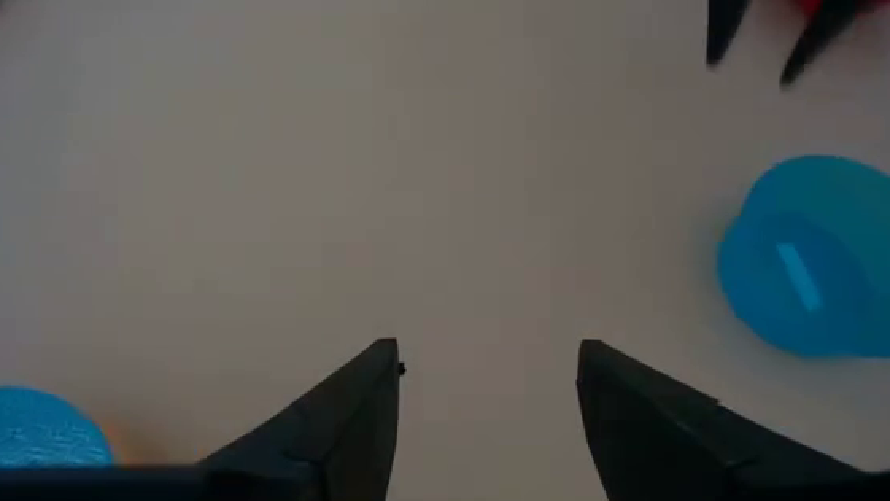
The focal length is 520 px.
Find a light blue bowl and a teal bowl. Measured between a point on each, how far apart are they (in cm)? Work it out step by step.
Light blue bowl: at (19, 430), depth ≈ 21.9 cm
Teal bowl: at (838, 260), depth ≈ 33.1 cm
Offset in the image plane ≈ 44.4 cm
Depth offset = 33.1 - 21.9 = 11.2 cm
Total distance = √(offset in the image plane² + depth offset²) = √(44.4² + 11.2²) = 45.8 cm
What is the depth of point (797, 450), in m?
0.063
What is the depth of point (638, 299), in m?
0.319
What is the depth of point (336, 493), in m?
0.064
